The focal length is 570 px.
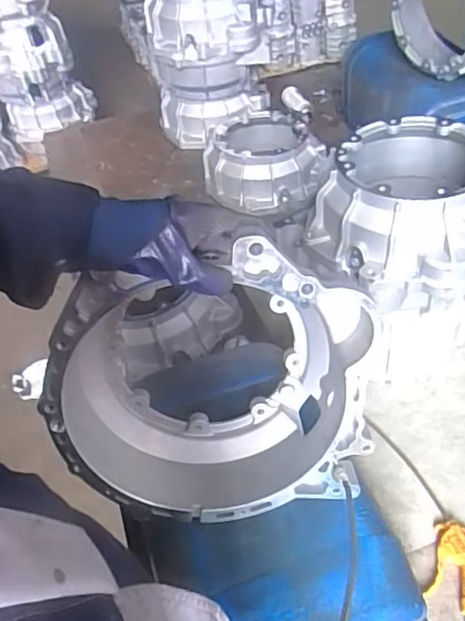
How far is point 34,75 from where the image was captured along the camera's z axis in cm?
219.0

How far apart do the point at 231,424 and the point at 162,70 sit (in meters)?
1.23

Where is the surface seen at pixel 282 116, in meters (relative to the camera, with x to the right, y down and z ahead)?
(0.137, -0.503, 1.578)

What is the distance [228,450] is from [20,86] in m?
1.94

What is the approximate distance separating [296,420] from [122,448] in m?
0.21

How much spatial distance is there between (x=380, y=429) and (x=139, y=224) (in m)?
0.67

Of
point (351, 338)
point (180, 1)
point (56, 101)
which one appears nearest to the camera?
point (351, 338)

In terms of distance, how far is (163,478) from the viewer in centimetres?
67.3

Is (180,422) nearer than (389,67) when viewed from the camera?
Yes

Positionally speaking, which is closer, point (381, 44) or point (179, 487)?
point (179, 487)

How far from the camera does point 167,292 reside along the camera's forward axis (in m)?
1.08

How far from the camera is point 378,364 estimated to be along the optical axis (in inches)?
40.57

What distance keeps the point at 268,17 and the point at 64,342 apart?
1.38 m

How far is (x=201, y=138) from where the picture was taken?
1731 millimetres

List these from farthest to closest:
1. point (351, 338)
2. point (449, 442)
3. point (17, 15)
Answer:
1. point (17, 15)
2. point (449, 442)
3. point (351, 338)

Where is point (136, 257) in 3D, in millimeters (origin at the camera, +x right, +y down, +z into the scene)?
(-75, -40, 467)

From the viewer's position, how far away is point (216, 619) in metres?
0.37

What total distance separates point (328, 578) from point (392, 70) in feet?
4.39

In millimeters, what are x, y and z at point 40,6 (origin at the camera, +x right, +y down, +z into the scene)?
(-633, -999, 2095)

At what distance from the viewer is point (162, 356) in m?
1.12

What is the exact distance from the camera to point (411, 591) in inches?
23.34

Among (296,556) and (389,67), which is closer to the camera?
(296,556)

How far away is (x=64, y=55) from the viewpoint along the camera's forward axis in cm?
221.6
